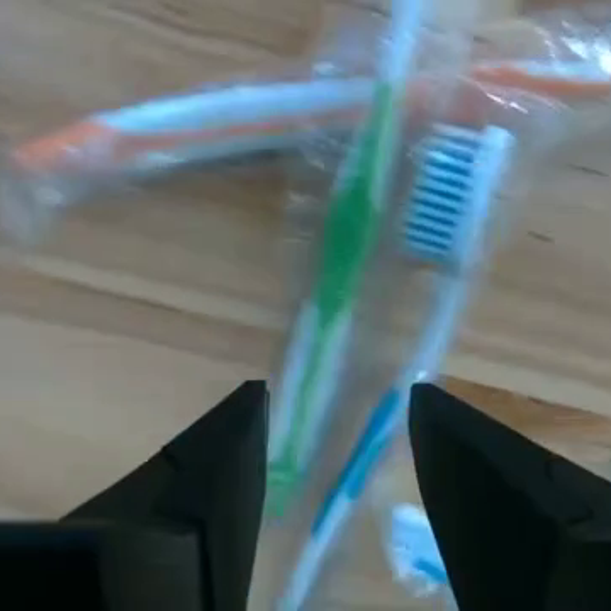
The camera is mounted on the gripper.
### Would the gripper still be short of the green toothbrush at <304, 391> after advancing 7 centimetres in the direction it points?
No.

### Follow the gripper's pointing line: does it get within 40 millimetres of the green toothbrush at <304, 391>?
Yes.

